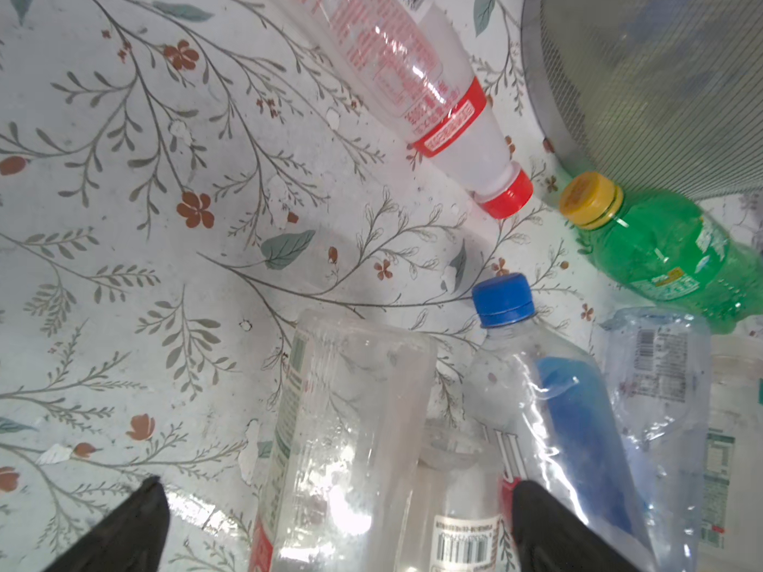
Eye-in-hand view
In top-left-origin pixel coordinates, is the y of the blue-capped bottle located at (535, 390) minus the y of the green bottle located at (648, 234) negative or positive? positive
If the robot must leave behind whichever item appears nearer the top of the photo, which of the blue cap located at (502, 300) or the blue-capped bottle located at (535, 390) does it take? the blue-capped bottle
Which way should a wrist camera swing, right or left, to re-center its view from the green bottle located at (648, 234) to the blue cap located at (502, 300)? left
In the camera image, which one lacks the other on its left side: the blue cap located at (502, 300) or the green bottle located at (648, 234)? the blue cap
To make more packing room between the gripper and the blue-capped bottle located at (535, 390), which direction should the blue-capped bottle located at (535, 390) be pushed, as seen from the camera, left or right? right
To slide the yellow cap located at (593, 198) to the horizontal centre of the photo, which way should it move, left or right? left
